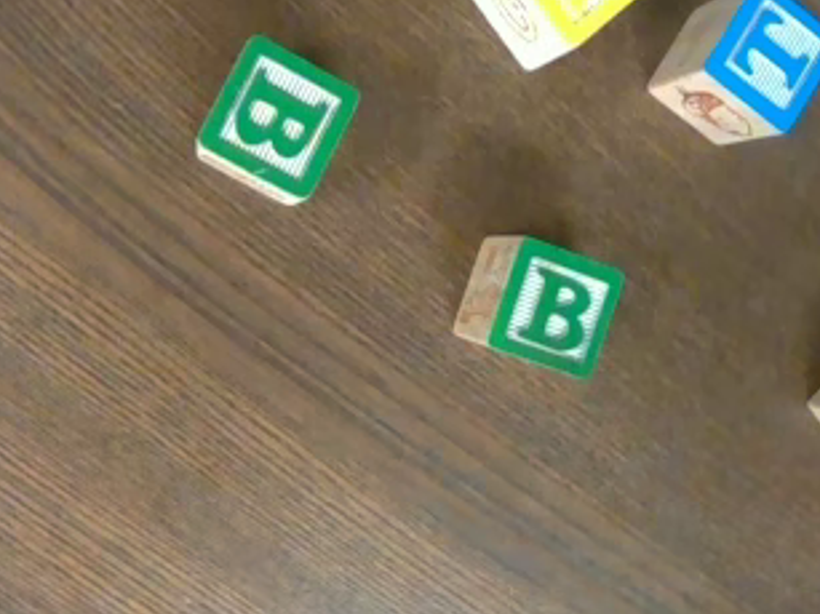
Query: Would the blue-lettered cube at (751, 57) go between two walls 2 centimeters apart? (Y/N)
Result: N
